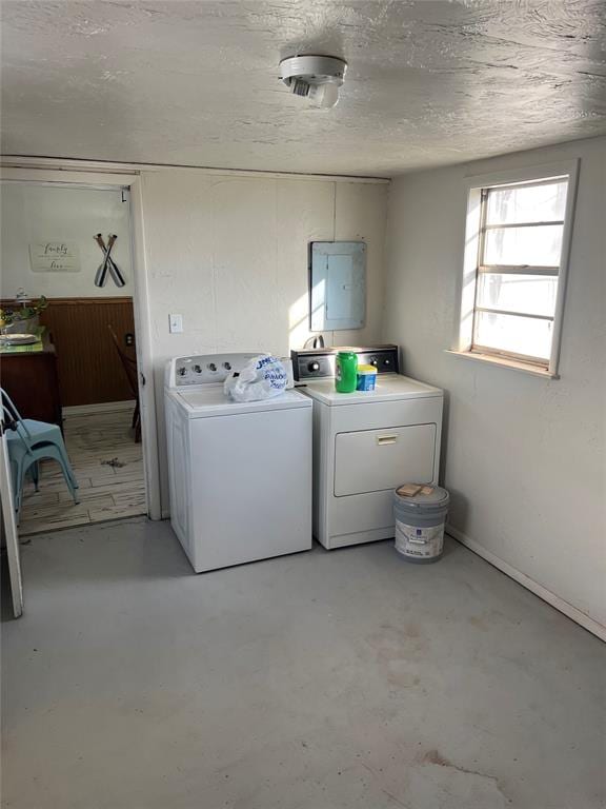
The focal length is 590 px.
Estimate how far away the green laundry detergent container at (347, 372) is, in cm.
339.8
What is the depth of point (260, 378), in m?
3.184
